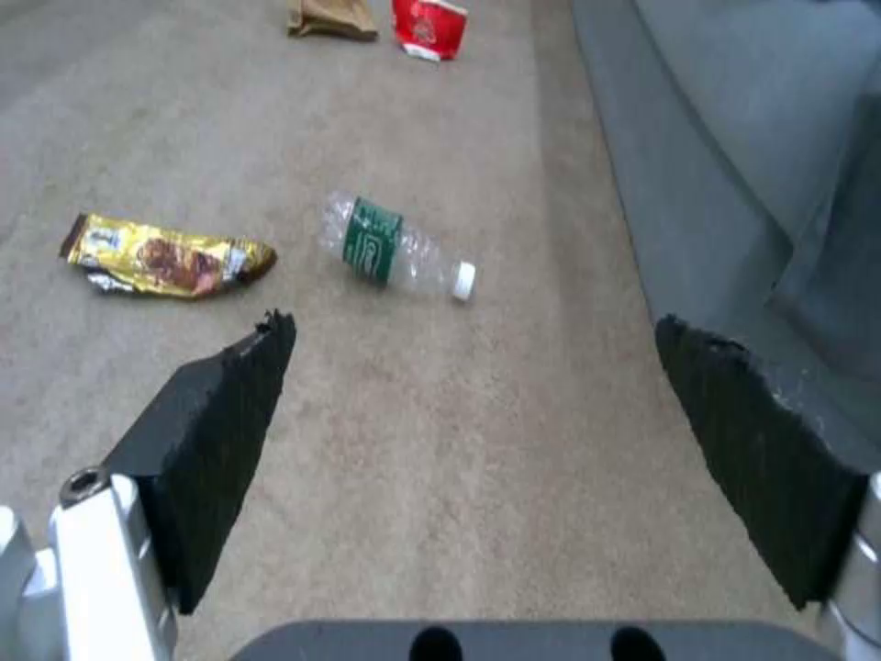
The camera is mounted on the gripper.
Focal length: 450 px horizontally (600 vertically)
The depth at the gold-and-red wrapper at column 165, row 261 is 48.3 centimeters.
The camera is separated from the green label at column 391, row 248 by 48.4 centimeters.
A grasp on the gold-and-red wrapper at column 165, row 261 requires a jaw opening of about 7.1 centimeters.
